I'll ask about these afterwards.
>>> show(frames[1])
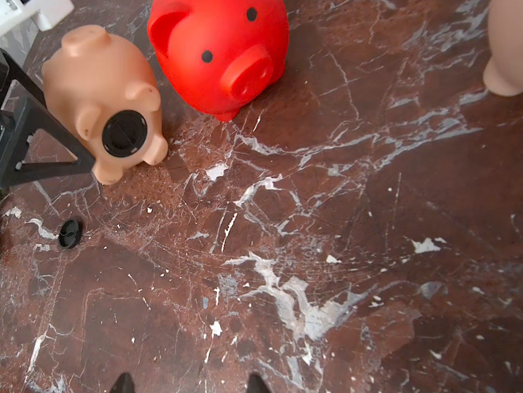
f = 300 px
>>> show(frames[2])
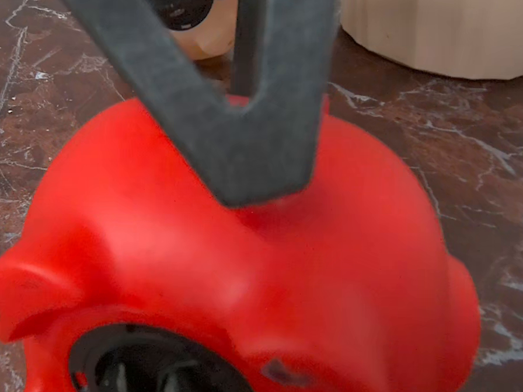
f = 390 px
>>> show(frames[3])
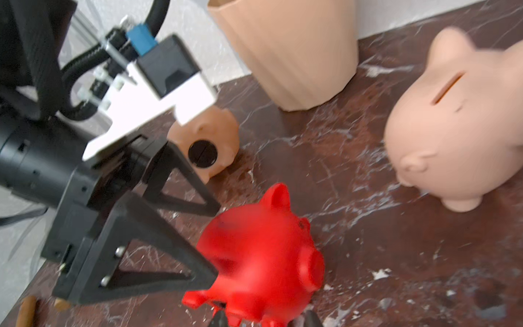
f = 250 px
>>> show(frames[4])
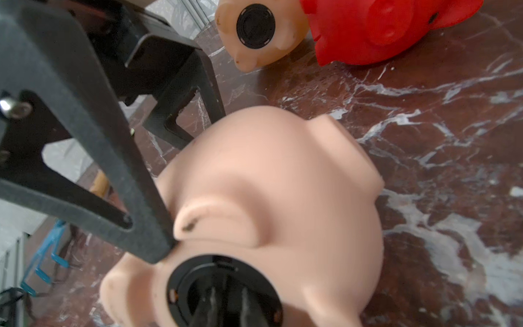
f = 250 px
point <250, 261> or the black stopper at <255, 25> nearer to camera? point <250, 261>
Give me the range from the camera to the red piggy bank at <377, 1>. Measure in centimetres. 17.1cm
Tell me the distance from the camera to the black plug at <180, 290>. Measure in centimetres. 9.1cm
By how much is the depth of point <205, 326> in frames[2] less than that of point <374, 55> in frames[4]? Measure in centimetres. 13.6cm
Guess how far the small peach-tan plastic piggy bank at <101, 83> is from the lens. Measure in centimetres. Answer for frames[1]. 23.3cm
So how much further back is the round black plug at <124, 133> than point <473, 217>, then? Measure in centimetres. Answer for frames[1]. 5.8cm
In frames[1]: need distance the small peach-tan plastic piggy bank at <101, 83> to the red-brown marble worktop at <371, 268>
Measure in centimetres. 23.9cm
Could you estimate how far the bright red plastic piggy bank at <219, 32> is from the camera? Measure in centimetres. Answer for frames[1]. 20.3cm
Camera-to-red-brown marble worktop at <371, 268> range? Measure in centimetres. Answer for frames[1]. 20.7cm
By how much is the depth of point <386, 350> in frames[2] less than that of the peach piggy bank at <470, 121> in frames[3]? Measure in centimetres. 8.7cm
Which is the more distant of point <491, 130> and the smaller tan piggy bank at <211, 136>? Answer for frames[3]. the smaller tan piggy bank at <211, 136>
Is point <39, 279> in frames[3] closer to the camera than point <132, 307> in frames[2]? no
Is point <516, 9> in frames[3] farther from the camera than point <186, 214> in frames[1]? yes
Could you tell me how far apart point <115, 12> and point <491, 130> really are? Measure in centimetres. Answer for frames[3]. 79.5cm
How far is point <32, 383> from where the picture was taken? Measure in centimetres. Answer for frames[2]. 9.0cm
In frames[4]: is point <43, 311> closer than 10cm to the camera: no
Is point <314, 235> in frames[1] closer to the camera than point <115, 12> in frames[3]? yes
